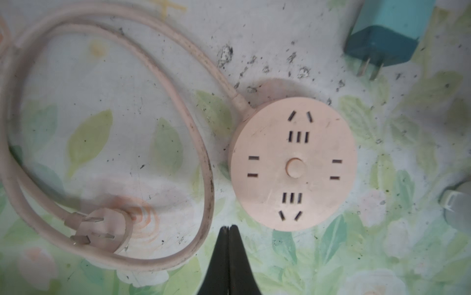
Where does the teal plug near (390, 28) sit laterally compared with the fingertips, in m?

0.118 right

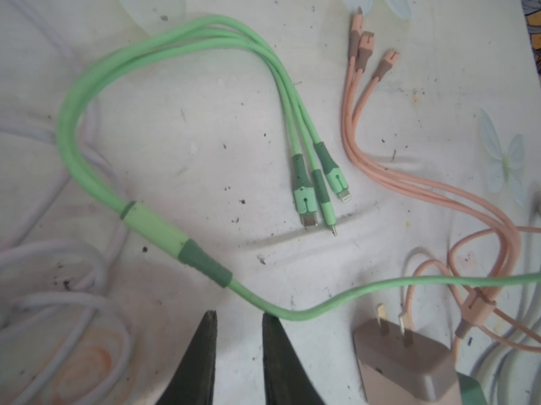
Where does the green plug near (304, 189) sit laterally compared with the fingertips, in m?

0.036 right

